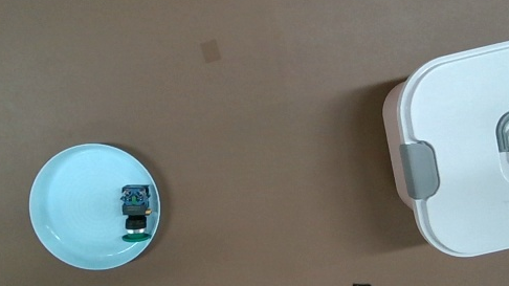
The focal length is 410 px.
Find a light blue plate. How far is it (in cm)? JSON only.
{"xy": [79, 219], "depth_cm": 59.5}
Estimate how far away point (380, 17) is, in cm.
59.5
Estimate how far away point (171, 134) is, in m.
0.594
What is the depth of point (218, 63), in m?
0.589
